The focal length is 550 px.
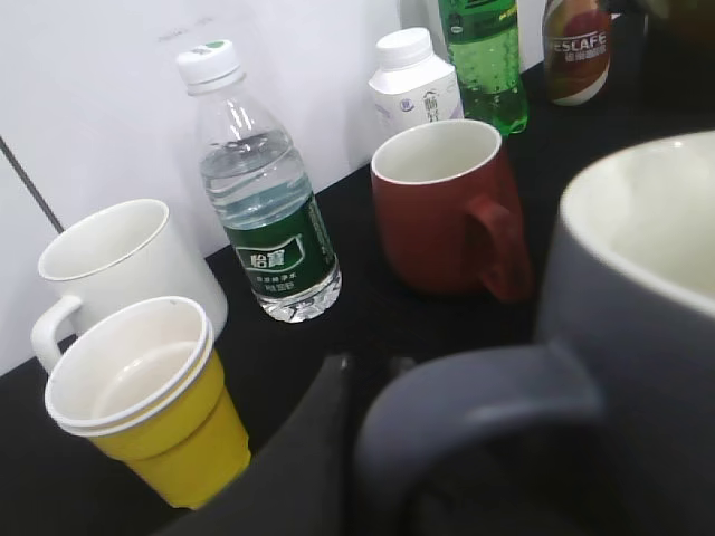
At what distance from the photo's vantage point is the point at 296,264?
0.32 meters

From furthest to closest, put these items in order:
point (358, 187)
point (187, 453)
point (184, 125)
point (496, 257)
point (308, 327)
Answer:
1. point (358, 187)
2. point (184, 125)
3. point (308, 327)
4. point (496, 257)
5. point (187, 453)

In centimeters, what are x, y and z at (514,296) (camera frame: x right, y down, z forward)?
(8.2, 2.5, 28.9)

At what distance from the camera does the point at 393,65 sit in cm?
39.0

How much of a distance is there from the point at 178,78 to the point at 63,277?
0.535ft

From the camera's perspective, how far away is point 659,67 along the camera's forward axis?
478 millimetres

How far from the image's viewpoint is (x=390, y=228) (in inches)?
12.54

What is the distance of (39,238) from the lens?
364mm

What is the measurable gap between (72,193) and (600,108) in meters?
0.42

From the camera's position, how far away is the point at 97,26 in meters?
0.34

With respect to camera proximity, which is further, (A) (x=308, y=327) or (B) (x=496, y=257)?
(A) (x=308, y=327)

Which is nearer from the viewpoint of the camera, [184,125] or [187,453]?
[187,453]

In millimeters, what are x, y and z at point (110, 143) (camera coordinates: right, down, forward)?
(-166, -71, 371)

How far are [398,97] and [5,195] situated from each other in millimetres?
262

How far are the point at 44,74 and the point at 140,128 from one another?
64 millimetres

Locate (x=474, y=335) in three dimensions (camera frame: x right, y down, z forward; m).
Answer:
(0.062, 0.046, 0.294)

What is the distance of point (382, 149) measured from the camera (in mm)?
332

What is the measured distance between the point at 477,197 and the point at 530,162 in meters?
0.17

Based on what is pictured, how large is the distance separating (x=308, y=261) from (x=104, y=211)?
0.458 feet

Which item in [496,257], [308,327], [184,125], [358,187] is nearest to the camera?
[496,257]

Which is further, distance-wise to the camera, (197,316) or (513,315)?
(513,315)

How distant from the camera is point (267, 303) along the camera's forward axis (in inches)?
13.40

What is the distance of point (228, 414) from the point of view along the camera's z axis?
9.85 inches
